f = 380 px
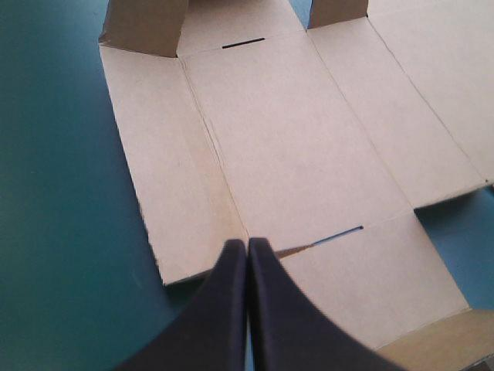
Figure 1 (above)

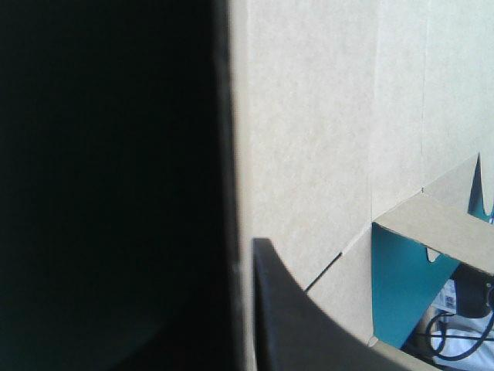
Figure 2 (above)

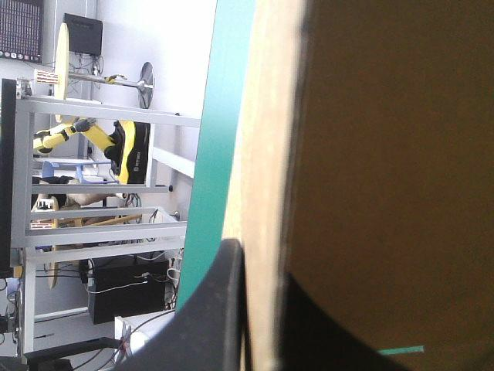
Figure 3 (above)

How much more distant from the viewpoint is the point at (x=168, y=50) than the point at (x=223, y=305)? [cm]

223.7 cm

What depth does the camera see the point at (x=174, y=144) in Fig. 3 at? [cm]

215.9 cm

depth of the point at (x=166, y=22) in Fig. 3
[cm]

235.3 cm

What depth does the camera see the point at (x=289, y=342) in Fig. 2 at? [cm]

6.5 cm

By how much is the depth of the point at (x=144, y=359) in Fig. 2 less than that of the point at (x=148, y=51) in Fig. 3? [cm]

253.7 cm

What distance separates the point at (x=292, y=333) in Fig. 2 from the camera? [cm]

6.9 cm

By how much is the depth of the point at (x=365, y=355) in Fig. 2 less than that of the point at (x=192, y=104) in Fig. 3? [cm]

197.4 cm

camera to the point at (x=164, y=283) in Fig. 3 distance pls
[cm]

231.0 cm

